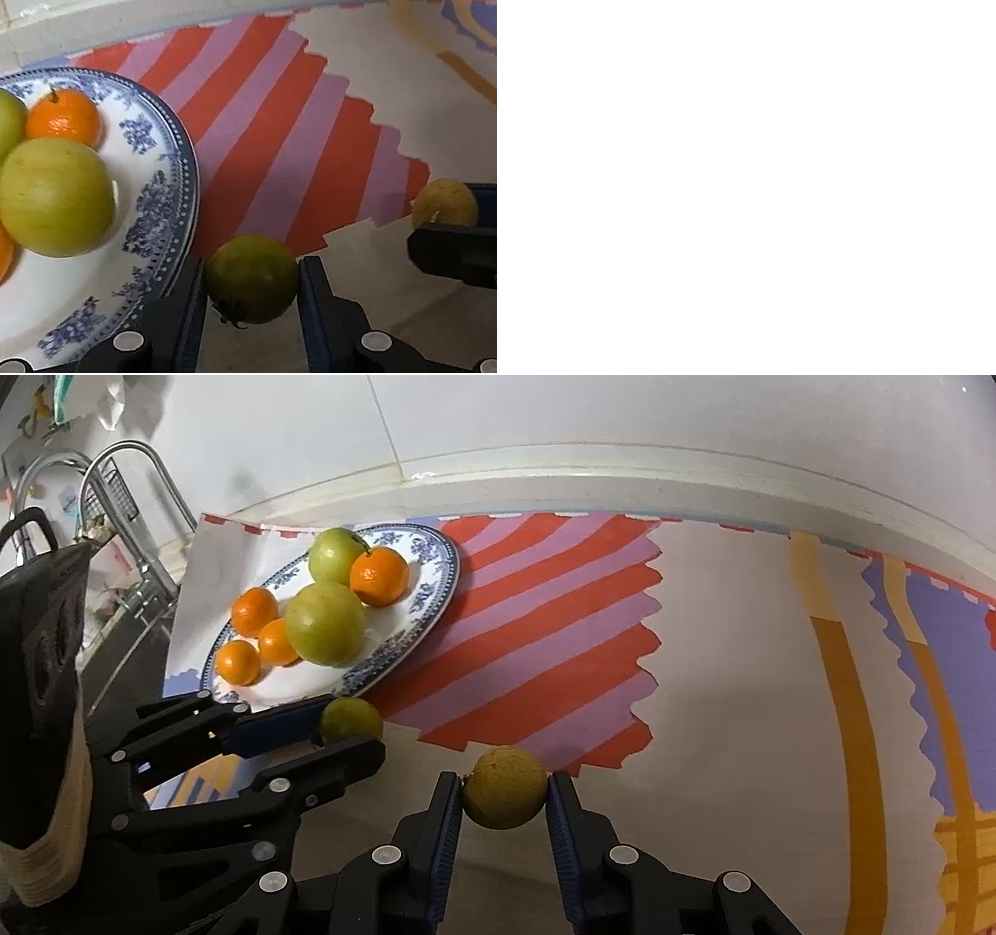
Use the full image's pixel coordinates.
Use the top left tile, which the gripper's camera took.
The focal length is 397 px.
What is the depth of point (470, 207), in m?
0.13
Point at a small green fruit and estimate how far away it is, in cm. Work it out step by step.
Position in the image: (253, 277)
Opposite edges: (249, 235), (254, 325)
Span in the image = sqrt((254 - 249)**2 + (325 - 235)**2) = 90 px
Physical span ~ 2.7 cm
Distance from the camera = focal length * physical span / span in the image = 397 * 2.7 / 90 = 11.9 cm
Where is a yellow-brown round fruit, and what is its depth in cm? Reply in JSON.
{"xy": [443, 202], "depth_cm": 12.9}
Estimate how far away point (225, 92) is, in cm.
24.0
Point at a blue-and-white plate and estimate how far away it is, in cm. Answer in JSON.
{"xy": [159, 218], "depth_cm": 16.0}
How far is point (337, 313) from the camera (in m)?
0.09
